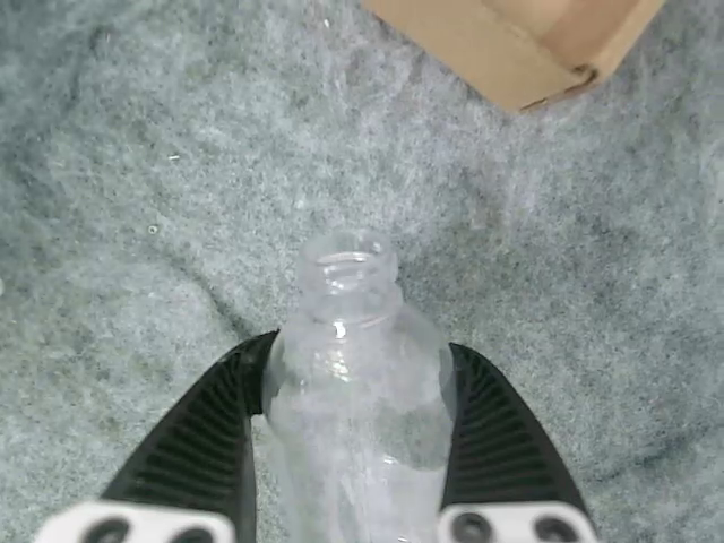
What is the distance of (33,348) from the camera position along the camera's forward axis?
0.553 feet

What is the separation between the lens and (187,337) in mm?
170

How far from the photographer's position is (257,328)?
17.1 cm

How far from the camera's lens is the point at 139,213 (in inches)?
6.40

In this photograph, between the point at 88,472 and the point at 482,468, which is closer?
the point at 482,468

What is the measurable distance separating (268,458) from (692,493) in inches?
6.14

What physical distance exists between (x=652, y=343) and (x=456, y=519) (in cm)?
13.4

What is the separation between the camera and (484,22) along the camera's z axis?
0.377 feet

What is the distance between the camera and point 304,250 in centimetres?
16.7

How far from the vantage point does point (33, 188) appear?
16.0 cm

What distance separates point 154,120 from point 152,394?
0.294 feet

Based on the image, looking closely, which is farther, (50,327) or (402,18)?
(50,327)

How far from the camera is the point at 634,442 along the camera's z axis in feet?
0.609

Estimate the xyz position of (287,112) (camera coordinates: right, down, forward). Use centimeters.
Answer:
(-2.6, -5.0, 15.9)

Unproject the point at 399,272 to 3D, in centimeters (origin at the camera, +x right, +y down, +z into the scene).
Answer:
(0.9, 0.0, 17.0)

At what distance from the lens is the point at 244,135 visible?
0.160 meters

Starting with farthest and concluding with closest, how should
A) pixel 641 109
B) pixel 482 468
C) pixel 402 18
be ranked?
pixel 641 109 → pixel 402 18 → pixel 482 468

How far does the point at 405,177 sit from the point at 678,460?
0.472ft

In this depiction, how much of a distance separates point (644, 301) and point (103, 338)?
0.183 meters

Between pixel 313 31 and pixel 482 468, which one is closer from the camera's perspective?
pixel 482 468

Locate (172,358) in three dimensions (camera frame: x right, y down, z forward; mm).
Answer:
(-67, 29, 171)

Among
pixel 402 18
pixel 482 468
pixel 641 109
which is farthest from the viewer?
pixel 641 109

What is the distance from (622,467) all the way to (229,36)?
0.652 ft
